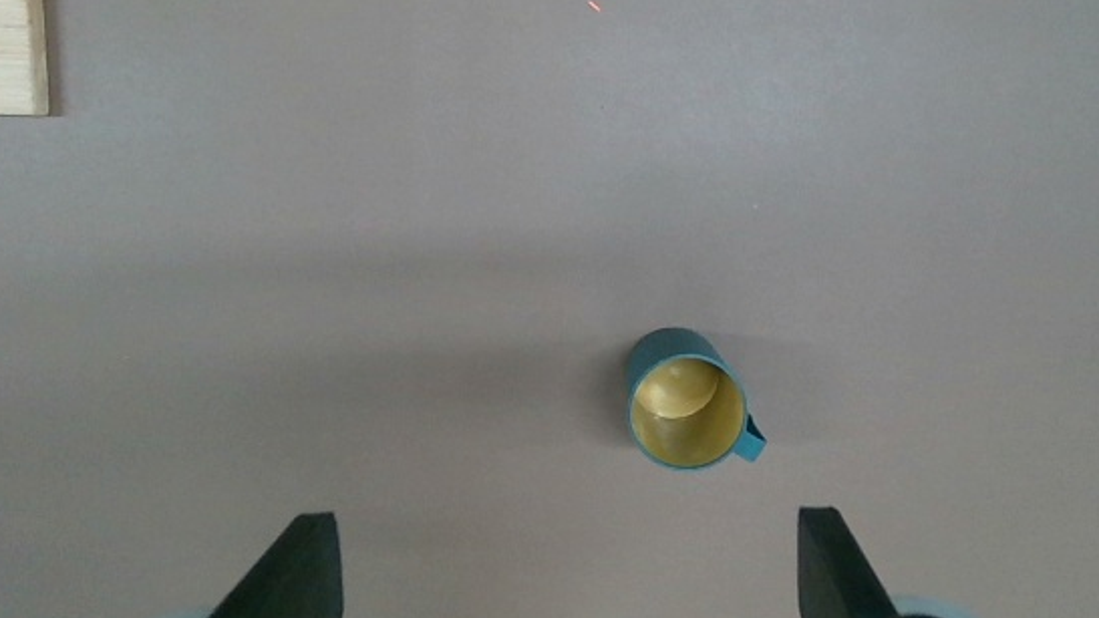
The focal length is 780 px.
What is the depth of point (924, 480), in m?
0.635
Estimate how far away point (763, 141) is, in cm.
60.3
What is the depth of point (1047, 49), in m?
0.599
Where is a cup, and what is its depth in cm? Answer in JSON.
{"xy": [689, 413], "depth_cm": 61.3}
